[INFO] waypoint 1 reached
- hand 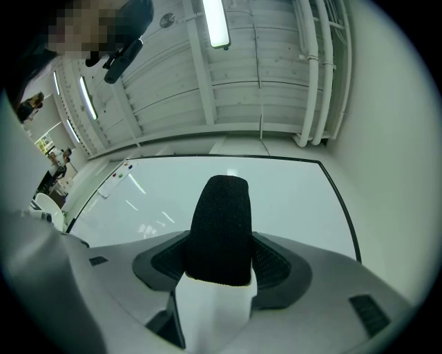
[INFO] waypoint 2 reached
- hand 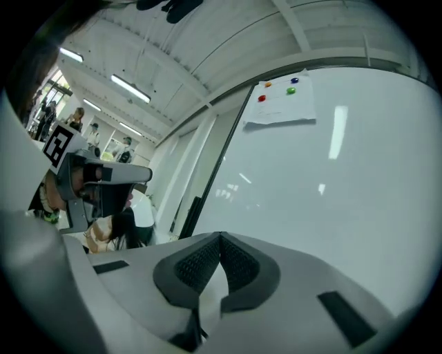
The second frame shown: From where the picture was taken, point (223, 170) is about 27.8 cm away.
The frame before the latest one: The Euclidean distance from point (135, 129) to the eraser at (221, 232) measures 257.5 cm.
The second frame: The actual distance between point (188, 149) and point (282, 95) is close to 160.8 cm.
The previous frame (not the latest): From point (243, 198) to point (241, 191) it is 0.9 cm.
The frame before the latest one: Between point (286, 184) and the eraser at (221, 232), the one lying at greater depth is point (286, 184).
